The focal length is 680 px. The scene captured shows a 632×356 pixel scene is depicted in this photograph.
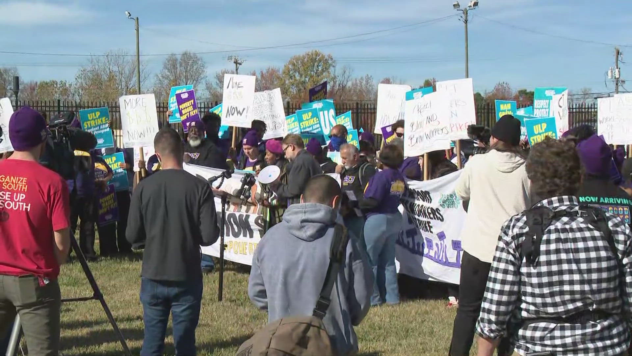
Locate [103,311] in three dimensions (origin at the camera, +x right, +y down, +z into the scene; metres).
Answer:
(-2.42, 1.52, 7.79)

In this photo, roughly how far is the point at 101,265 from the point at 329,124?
5.81 m

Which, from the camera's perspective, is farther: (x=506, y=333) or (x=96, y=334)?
(x=96, y=334)

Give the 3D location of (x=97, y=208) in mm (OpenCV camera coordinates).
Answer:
(-3504, 483, 10969)

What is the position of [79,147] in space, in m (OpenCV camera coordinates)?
(-3.51, -0.45, 10.14)

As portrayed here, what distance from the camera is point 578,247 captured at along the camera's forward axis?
2.88 metres

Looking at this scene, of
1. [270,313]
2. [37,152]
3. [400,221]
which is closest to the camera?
[270,313]

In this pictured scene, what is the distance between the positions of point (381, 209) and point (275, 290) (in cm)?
460

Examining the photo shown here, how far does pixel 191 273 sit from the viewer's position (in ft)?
15.6

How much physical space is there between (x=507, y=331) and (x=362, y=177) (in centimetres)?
499

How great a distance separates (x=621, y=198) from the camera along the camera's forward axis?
4387mm

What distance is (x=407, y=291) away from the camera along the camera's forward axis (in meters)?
8.77

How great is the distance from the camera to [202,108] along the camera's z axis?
26.0 m

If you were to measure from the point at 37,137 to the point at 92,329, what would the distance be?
352 cm

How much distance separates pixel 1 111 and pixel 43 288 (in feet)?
27.0

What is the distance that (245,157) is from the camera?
11219mm

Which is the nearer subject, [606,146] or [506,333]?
[506,333]

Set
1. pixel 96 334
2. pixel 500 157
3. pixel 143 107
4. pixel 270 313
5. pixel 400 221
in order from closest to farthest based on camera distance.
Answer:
1. pixel 270 313
2. pixel 500 157
3. pixel 96 334
4. pixel 400 221
5. pixel 143 107

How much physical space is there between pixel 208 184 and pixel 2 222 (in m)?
1.39

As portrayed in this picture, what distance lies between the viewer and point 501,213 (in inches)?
194

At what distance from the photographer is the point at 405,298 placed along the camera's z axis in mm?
8609

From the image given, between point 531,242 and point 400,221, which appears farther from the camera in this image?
point 400,221

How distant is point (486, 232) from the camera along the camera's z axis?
16.1 ft
